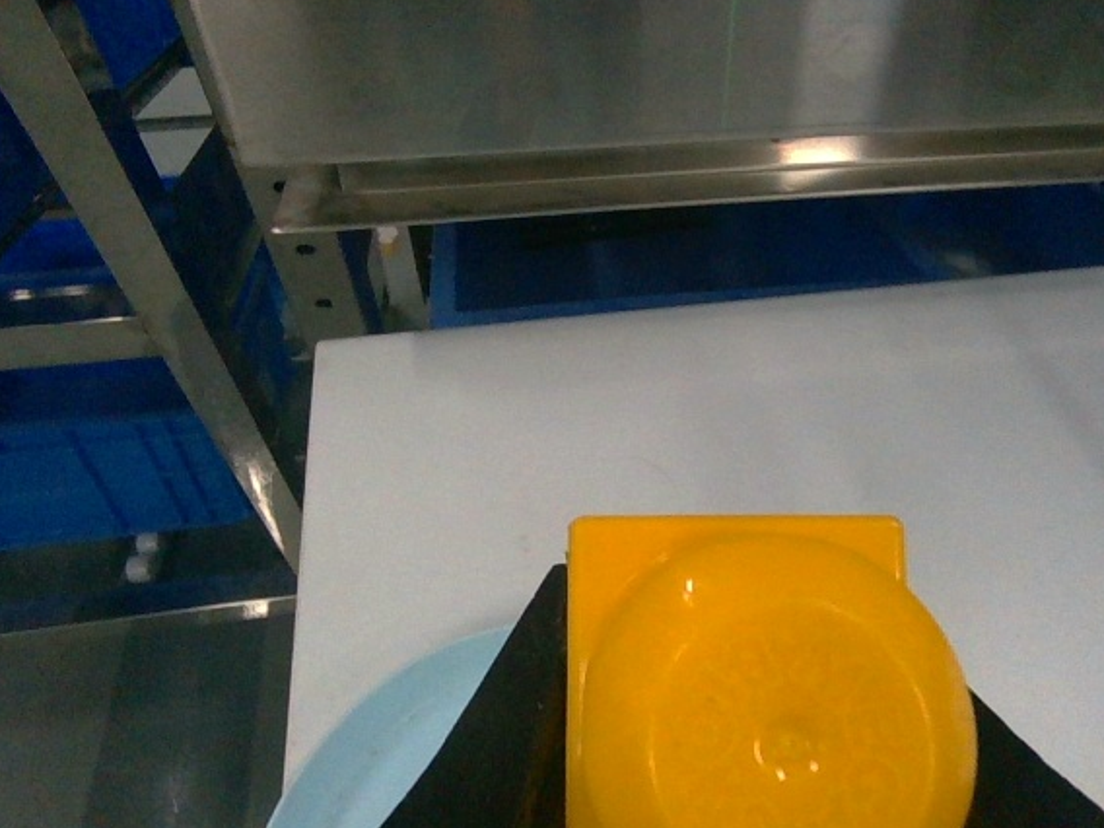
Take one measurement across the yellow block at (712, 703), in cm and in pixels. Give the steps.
Real size ≈ 3.3 cm
Endpoints: (572, 703), (970, 703)
Size in the image = 970 - 572 = 398 px
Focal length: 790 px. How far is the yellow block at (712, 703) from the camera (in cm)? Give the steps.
Distance = focal length * real size / size in the image = 790 * 3.3 / 398 = 6.6 cm
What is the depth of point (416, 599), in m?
0.320
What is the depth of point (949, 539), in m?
0.350
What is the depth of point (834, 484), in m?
0.364
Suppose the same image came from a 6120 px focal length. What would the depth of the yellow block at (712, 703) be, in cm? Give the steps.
Distance = focal length * real size / size in the image = 6120 * 3.3 / 398 = 50.7 cm
